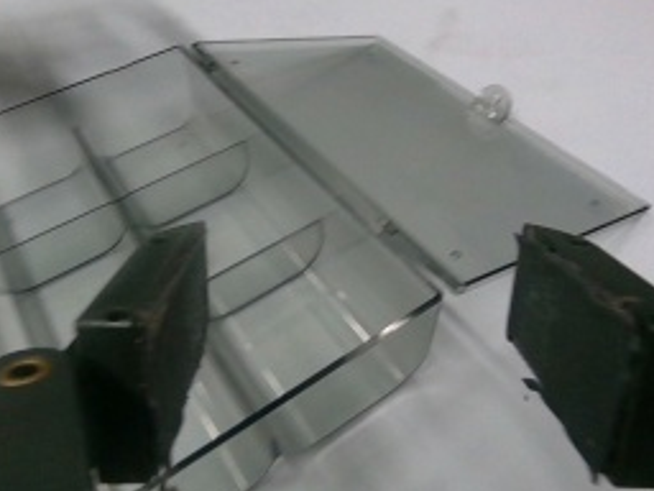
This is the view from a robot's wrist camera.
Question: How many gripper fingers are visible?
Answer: Two fingers.

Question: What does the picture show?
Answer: A clear plastic box with compartments lies open on a white surface, with dark gripper fingers in the foreground.

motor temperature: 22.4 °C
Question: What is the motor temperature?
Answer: 22.4 °C

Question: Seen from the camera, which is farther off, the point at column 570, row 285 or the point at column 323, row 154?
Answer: the point at column 323, row 154

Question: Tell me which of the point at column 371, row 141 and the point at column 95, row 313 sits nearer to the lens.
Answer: the point at column 95, row 313

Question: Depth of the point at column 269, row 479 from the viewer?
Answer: 6.8 inches

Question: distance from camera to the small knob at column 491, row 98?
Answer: 11.7 inches

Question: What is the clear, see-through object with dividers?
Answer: It is a plastic compartment box with a hinged lid.

